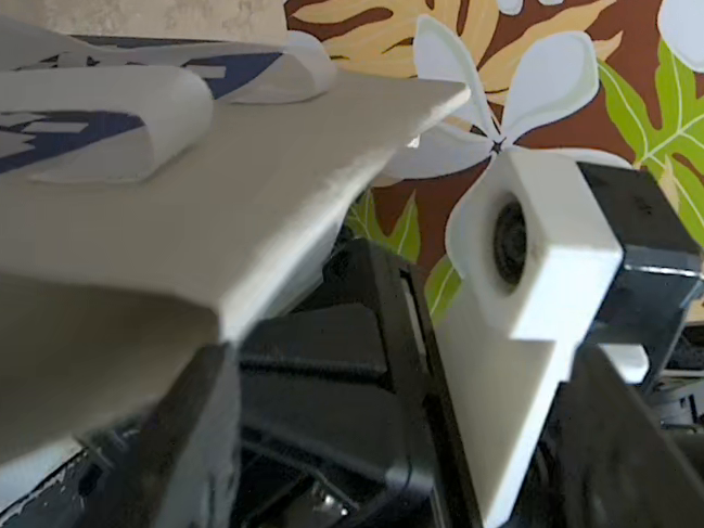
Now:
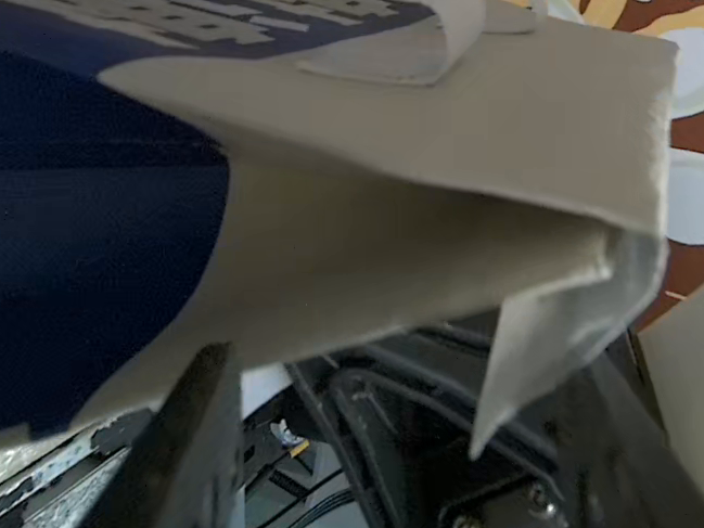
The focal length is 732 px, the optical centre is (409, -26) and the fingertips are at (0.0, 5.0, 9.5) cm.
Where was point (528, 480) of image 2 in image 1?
[309, 480]
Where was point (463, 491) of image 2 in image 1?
[257, 504]
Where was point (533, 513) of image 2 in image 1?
[316, 508]
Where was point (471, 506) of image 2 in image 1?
[268, 516]
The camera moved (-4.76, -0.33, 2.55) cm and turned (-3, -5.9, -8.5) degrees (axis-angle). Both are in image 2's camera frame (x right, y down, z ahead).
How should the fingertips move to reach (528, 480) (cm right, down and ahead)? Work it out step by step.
In image 1: (309, 480)
Lens distortion: small
Corrected for the turn = (309, 480) rotated by (3, 5.9, 8.5) degrees = (319, 405)
Shift in x = 319 − 528 = -209 px
Pixels from centre = 319 − 409 = -90 px
Depth = (focal length × move right − pixels from centre × move ahead) / shift = (732 × (-4.76) − (-90) × 2.55) / (-209) = (-3484.32 − (-229.5)) / (-209) = -3254.82 / (-209) = 15.6 cm
Right of the camera ≈ 2.5 cm
Down from the camera ≈ 10.1 cm
From the fingertips = (right, down, depth) − fingertips = (2.5, 10.1, 15.6) − (0.0, 5.0, 9.5) = (2.5, 5.1, 6.1) cm
Is that point where the fingertips would close? no
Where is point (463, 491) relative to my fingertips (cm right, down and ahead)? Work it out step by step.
In image 1: (257, 504)
Lens distortion: small
Corrected for the turn = (257, 504) rotated by (3, 5.9, 8.5) degrees = (269, 417)
Shift in x = 269 − 463 = -194 px
Pixels from centre = 269 − 409 = -140 px
Depth = (focal length × move right − pixels from centre × move ahead) / shift = (732 × (-4.76) − (-140) × 2.55) / (-194) = (-3484.32 − (-357)) / (-194) = -3127.32 / (-194) = 16.1 cm
Right of the camera ≈ 1.2 cm
Down from the camera ≈ 10.7 cm
From the fingertips = (right, down, depth) − fingertips = (1.2, 10.7, 16.1) − (0.0, 5.0, 9.5) = (1.2, 5.7, 6.6) cm
Is that point where the fingertips would close? no
